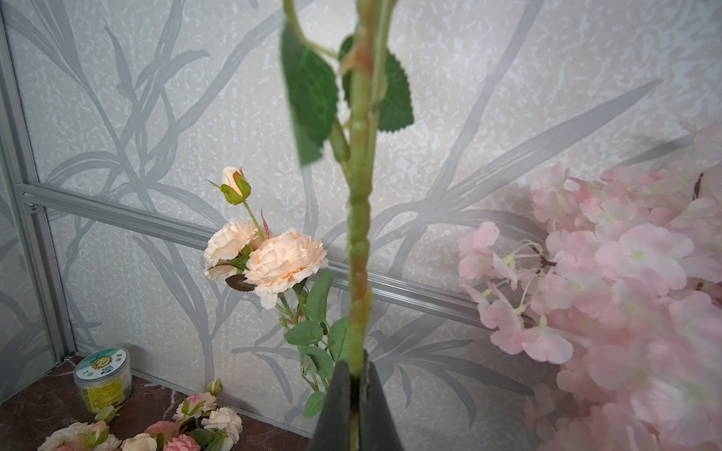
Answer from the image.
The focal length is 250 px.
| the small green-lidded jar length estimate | 4.4 in |
